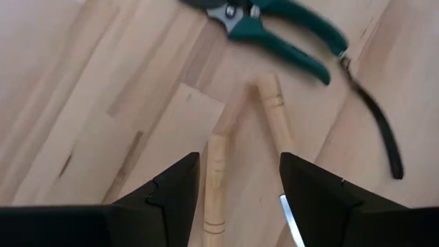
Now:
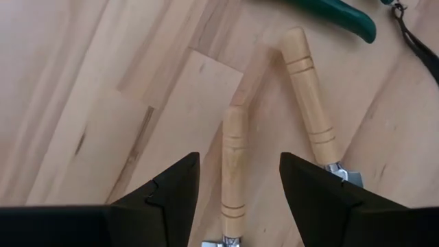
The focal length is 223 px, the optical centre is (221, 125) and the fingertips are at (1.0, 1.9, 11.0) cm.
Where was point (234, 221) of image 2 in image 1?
[215, 237]
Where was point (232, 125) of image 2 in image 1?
[215, 150]
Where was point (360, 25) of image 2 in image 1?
[319, 73]
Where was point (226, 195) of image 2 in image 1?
[208, 213]
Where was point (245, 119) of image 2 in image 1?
[226, 145]
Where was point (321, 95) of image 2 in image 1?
[290, 126]
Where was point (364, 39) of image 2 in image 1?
[322, 81]
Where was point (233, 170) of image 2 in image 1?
[216, 190]
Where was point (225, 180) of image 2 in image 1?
[208, 200]
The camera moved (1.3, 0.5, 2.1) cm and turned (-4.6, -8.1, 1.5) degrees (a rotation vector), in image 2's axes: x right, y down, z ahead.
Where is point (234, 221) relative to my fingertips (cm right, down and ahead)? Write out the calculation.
In image 1: (215, 237)
Lens distortion: small
Corrected for the turn = (215, 237) rotated by (4.6, 8.1, -1.5) degrees = (249, 216)
Parallax in x = 249 - 234 = 15 px
Pixels from centre = 249 - 221 = 28 px
Depth = (focal length * move right - pixels from centre * move ahead) / parallax = (223 * 1.3 - 28 * 2.1) / 15 = (289.9 - 58.8) / 15 = 231.1 / 15 = 15.4 cm
Right of the camera = (x - centre x) * depth / focal length = (234 - 221) * 15.4 / 223 = 0.9 cm
Down from the camera = (y - centre y) * depth / focal length = (221 - 125) * 15.4 / 223 = 6.6 cm
Offset = (right, down, depth) - fingertips = (0.9, 6.6, 15.4) - (1.0, 1.9, 11.0) = (-0.1, 4.7, 4.4) cm
Between the fingers? no
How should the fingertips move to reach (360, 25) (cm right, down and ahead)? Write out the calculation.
In image 1: (319, 73)
Lens distortion: small
Corrected for the turn = (319, 73) rotated by (4.6, 8.1, -1.5) degrees = (361, 46)
Parallax in y = 46 - 25 = 21 px
Pixels from centre = 46 - 125 = -79 px
Depth = (focal length * move down - pixels from centre * move ahead) / parallax = (223 * 0.5 - (-79) * 2.1) / 21 = (111.5 - (-165.9)) / 21 = 277.4 / 21 = 13.2 cm
Right of the camera: about 8.4 cm
Down from the camera: about -6.0 cm
Offset = (right, down, depth) - fingertips = (8.4, -6.0, 13.2) - (1.0, 1.9, 11.0) = (7.4, -7.9, 2.2) cm
Between the fingers? no
